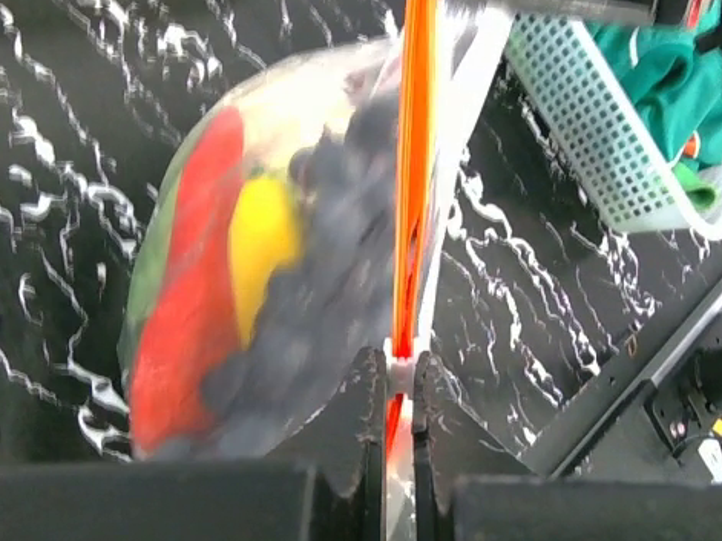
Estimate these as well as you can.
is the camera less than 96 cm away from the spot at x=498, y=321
Yes.
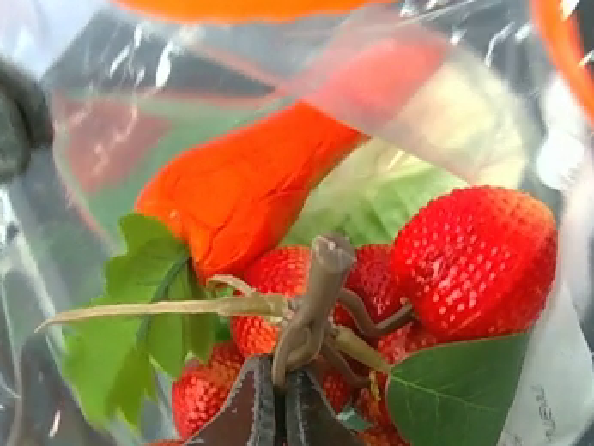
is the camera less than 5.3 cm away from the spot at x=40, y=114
No.
